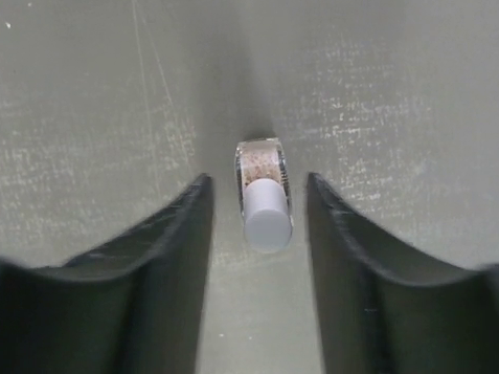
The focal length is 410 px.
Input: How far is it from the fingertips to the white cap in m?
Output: ~0.016 meters.
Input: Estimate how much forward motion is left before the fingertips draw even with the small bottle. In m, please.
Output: ~0.013 meters.
